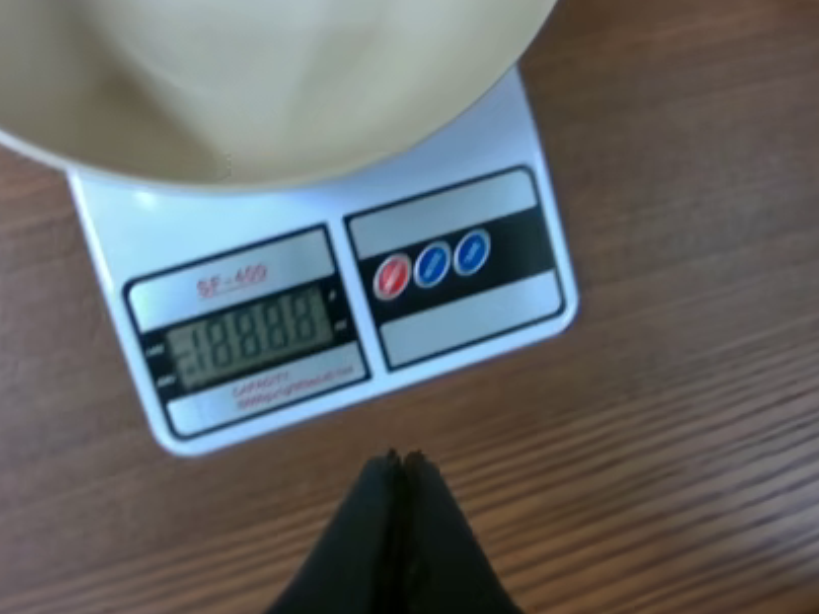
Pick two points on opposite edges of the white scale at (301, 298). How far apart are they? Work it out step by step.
Physical size ≈ 15.1 cm
Opposite edges: (113, 320), (552, 195)
Size in the image = √((552 − 113)² + (320 − 195)²) = 456 px
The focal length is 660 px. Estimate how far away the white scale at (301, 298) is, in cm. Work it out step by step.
Distance = focal length × physical size ÷ size in the image = 660 × 15.1 ÷ 456 = 21.9 cm
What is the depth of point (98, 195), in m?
0.21
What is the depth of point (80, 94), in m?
0.18
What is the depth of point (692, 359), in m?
0.26
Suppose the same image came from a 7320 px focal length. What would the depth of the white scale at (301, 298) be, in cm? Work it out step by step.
Distance = focal length × physical size ÷ size in the image = 7320 × 15.1 ÷ 456 = 242.4 cm
